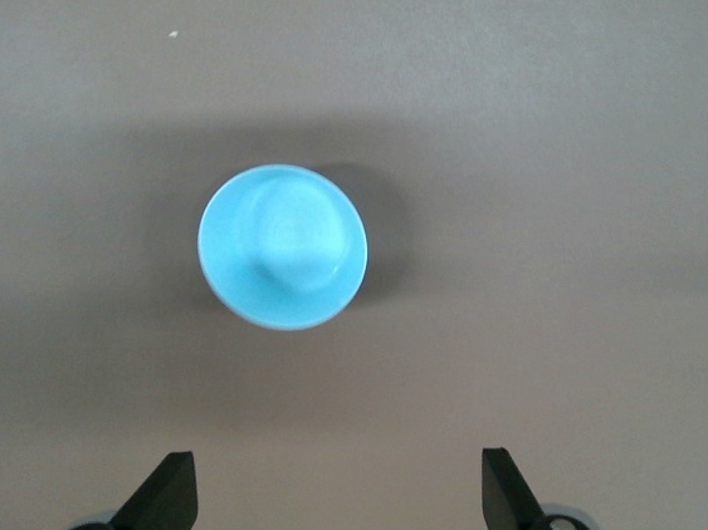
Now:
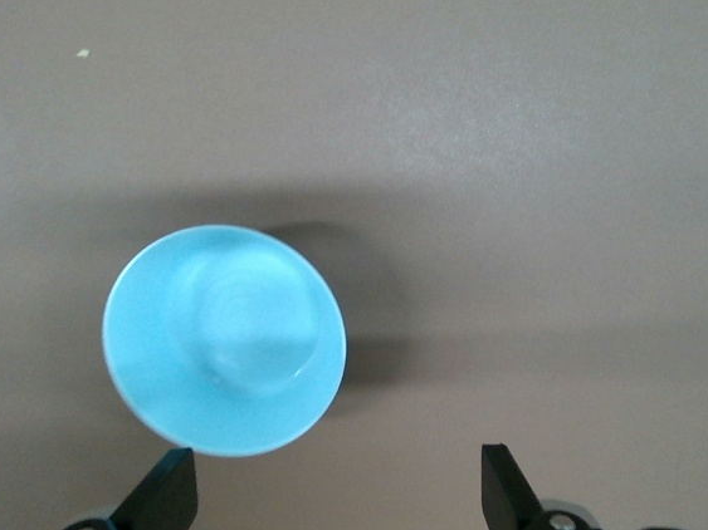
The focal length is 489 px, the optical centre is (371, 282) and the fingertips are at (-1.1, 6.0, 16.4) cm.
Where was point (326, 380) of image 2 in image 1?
[351, 280]
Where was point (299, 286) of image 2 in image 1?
[333, 210]
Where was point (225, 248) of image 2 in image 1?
[278, 181]
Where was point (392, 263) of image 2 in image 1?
[404, 189]
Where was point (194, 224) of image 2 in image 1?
[254, 164]
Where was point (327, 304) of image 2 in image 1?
[353, 222]
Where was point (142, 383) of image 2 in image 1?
[223, 276]
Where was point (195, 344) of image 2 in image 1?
[256, 252]
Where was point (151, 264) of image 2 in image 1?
[229, 193]
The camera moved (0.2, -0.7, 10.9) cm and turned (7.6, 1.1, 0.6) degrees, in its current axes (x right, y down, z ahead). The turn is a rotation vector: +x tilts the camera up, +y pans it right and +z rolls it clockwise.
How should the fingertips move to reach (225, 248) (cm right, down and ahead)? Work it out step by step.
In image 1: (278, 181)
Lens distortion: small
Corrected for the turn = (278, 181) rotated by (-7.6, -1.1, -0.6) degrees = (269, 248)
Disparity in x = 269 - 225 = 44 px
Pixels from centre = 269 - 371 = -102 px
Depth = (focal length * move right - pixels from centre * move ahead) / disparity = (489 * 0.2 - (-102) * 10.9) / 44 = (97.8 - (-1111.8)) / 44 = 1209.6 / 44 = 27.5 cm
Right of the camera = (x - centre x) * depth / focal length = (225 - 371) * 27.5 / 489 = -8.2 cm
Down from the camera = (y - centre y) * depth / focal length = (248 - 282) * 27.5 / 489 = -1.9 cm
Offset = (right, down, depth) - fingertips = (-8.2, -1.9, 27.5) - (-1.1, 6.0, 16.4) = (-7.1, -7.9, 11.1) cm
Would closing now pinch that exact spot? no
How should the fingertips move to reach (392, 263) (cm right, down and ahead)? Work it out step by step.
In image 1: (404, 189)
Lens distortion: small
Corrected for the turn = (404, 189) rotated by (-7.6, -1.1, -0.6) degrees = (393, 255)
Disparity in y = 255 - 263 = -8 px, too small to triangulate
Depth by eye: about 27.8 cm
Right of the camera = (x - centre x) * depth / focal length = (392 - 371) * 27.8 / 489 = 1.2 cm
Down from the camera = (y - centre y) * depth / focal length = (263 - 282) * 27.8 / 489 = -1.1 cm
Offset = (right, down, depth) - fingertips = (1.2, -1.1, 27.8) - (-1.1, 6.0, 16.4) = (2.3, -7.1, 11.4) cm
Would closing now pinch that exact spot? no
